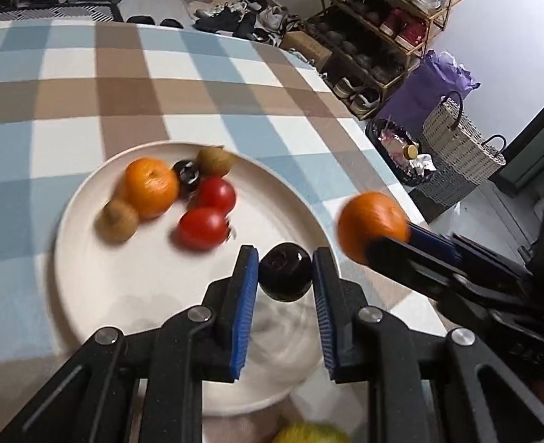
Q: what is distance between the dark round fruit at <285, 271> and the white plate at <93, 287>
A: 14.5 cm.
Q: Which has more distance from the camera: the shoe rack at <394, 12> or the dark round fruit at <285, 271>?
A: The shoe rack.
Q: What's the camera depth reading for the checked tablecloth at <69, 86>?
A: 26.6 cm.
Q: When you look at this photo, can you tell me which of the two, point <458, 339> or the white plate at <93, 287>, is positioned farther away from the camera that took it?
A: The white plate at <93, 287>.
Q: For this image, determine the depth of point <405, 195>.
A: 45.0 cm.
